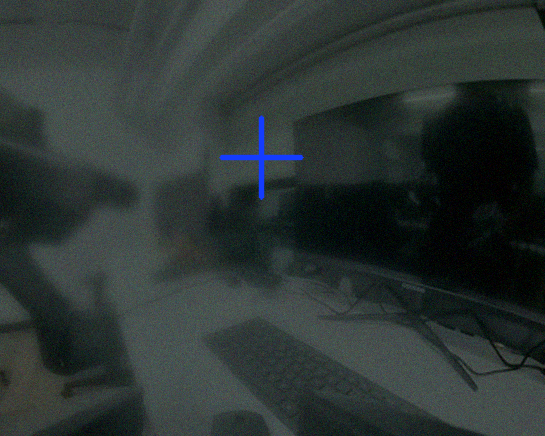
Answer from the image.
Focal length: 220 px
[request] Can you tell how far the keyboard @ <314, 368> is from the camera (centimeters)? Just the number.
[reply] 27.0
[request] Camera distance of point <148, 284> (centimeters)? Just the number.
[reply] 63.1
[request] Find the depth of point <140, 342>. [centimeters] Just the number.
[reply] 30.6
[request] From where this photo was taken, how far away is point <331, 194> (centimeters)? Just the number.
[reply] 52.9
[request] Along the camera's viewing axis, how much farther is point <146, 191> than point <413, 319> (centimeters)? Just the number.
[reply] 155.7
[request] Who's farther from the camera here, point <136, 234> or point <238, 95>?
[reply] point <136, 234>
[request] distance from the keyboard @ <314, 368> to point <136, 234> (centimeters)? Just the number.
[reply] 212.5
